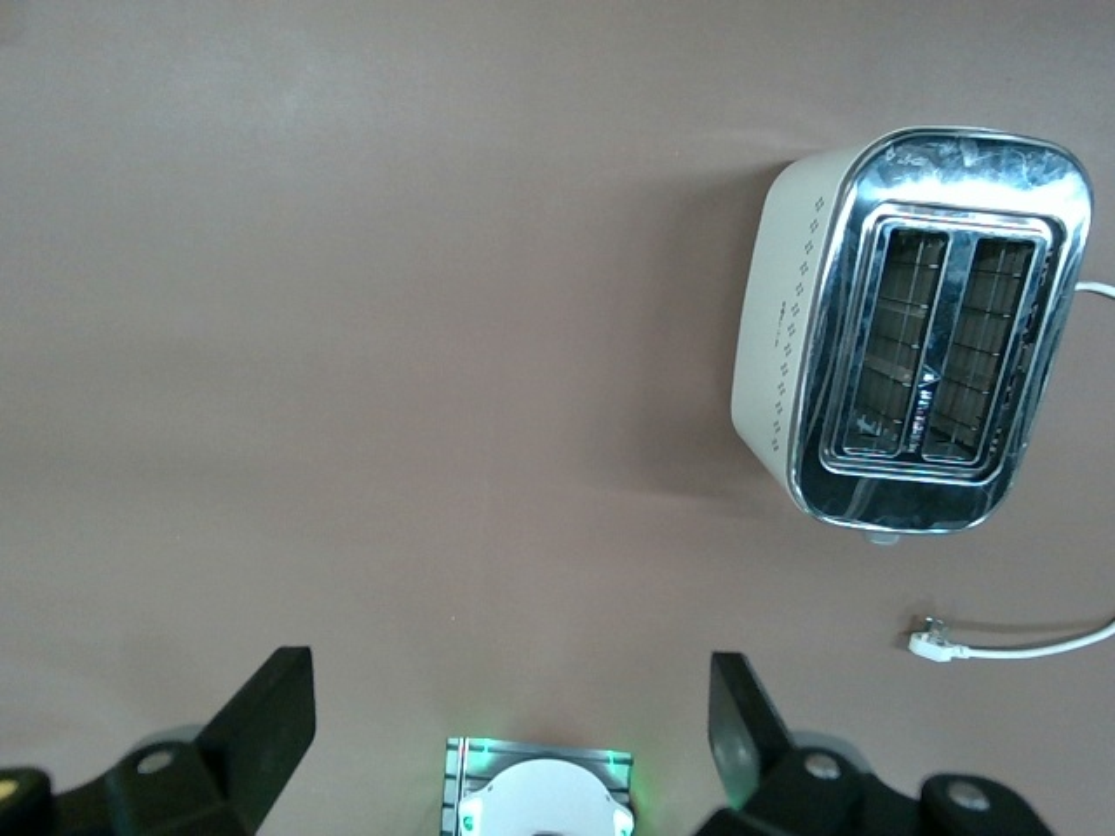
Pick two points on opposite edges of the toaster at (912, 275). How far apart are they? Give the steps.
Real size: about 24.5 cm
Endpoints: (857, 526), (946, 127)
Size in the image = sqrt((946 - 857)^2 + (526 - 127)^2) = 409 px
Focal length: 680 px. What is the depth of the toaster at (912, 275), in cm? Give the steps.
Depth = focal length * real size / size in the image = 680 * 24.5 / 409 = 40.7 cm
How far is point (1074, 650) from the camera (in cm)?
67.4
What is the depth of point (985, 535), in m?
0.639
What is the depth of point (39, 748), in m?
0.699
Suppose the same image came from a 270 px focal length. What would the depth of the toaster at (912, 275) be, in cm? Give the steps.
Depth = focal length * real size / size in the image = 270 * 24.5 / 409 = 16.2 cm
